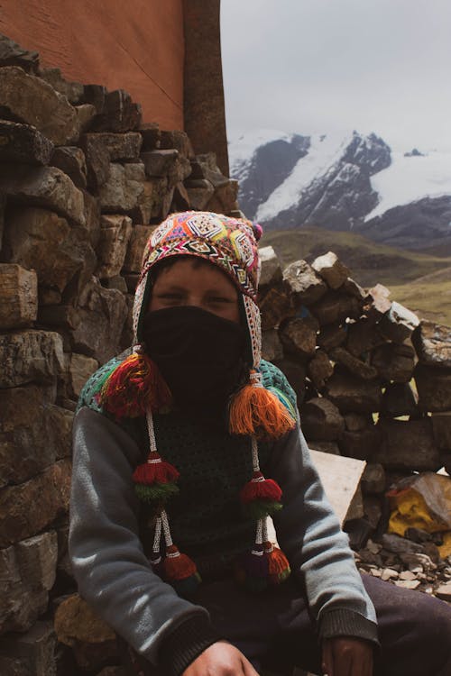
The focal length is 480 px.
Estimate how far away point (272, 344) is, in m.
4.47
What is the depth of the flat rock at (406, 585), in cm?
351.0
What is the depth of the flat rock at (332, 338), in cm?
467.2
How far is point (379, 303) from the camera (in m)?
4.62
